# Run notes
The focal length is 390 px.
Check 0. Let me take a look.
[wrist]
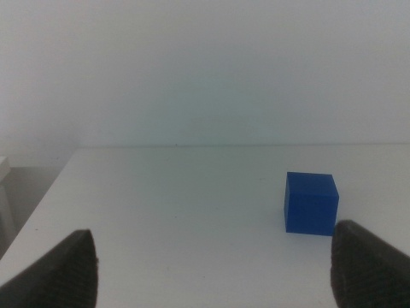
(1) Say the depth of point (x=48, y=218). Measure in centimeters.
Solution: 46.8cm.
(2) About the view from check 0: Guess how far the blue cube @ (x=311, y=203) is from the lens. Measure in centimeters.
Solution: 41.0cm.
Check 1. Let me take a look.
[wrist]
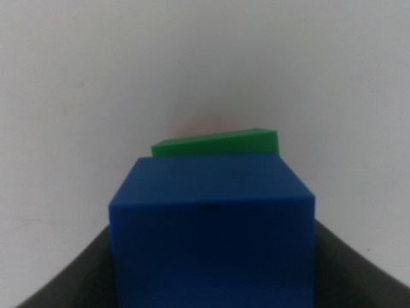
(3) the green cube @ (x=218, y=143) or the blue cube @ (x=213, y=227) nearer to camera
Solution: The blue cube.
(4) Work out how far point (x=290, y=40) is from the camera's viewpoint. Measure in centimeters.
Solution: 25.6cm.
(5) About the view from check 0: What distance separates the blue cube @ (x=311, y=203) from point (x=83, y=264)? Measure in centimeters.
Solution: 33.6cm.
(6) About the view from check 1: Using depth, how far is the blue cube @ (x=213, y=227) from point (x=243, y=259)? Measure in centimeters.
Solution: 1.2cm.
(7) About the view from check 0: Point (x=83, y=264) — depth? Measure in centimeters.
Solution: 10.7cm.
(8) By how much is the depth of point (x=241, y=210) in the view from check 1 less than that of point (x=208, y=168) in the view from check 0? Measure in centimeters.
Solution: 47.4cm.
